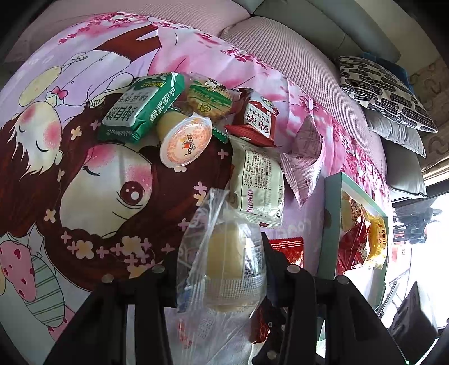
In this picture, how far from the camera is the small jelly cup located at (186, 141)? 12.5 cm.
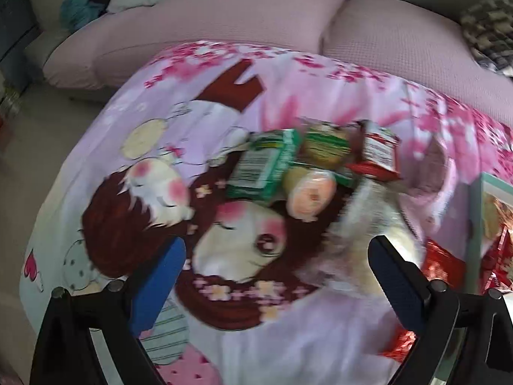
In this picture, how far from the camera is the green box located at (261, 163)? 19.8 cm.
